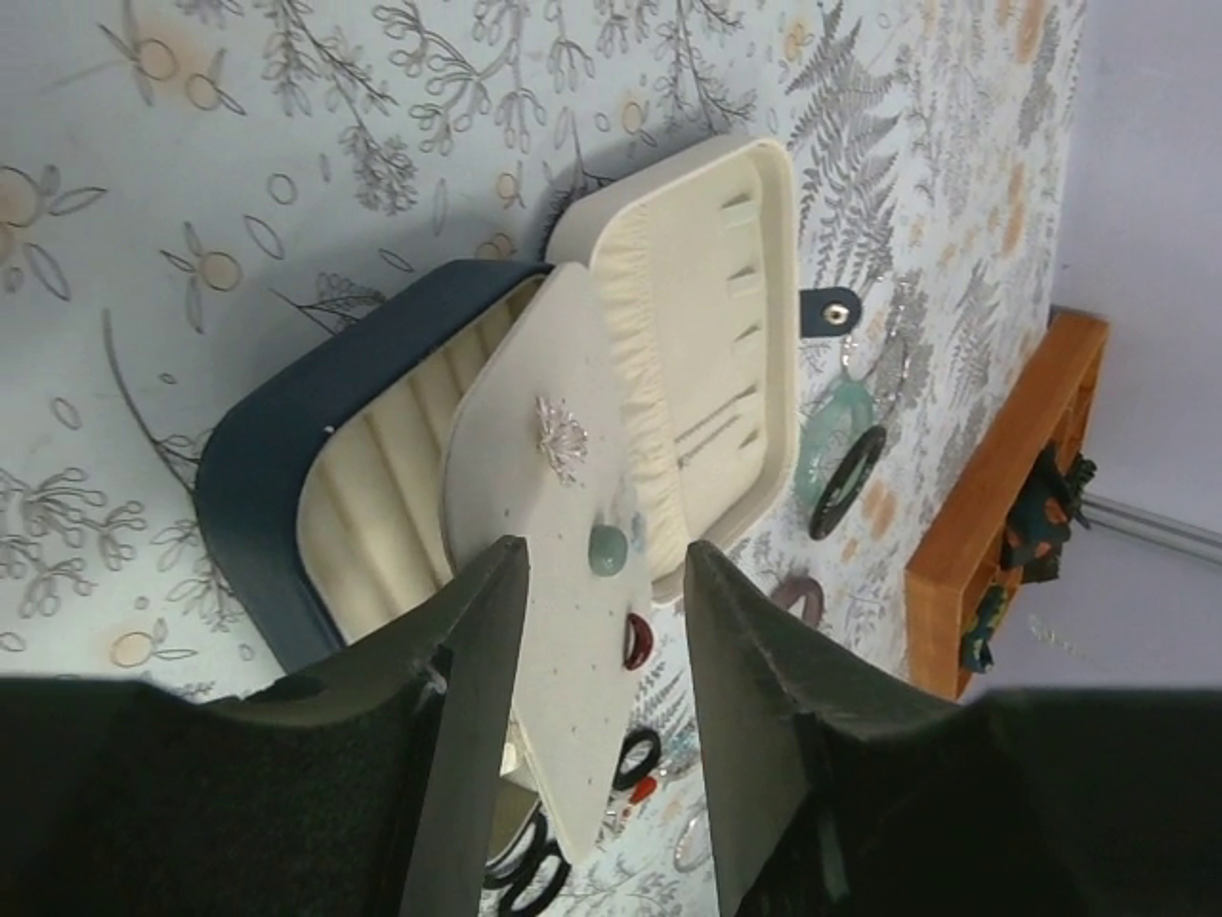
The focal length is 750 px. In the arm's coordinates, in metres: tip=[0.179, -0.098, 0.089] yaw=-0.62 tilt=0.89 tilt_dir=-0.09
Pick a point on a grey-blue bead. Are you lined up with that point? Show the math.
Grey-blue bead: at (608, 543)
Going straight down, the gripper lands at: (508, 513)
Error right in the picture ≈ 0.041 m
Error up in the picture ≈ -0.031 m
Picture right, in the arm's axes = (cos(yaw), sin(yaw)) = (cos(-0.62), sin(-0.62)) = (0.814, -0.581)
Picture up, in the arm's axes = (-sin(yaw), cos(yaw)) = (0.581, 0.814)
Move = error right × picture right + error up × picture up = 0.041 × (0.814, -0.581) + (-0.031) × (0.581, 0.814) = (0.015, -0.049) m
Goal = tip + move = (0.179, -0.098) + (0.015, -0.049) = (0.194, -0.147) m
Length of the move = √(0.015² + (-0.049)²) = 0.051 m
Lined up (within 0.02 m)? 0.051 ≥ 0.02, so no
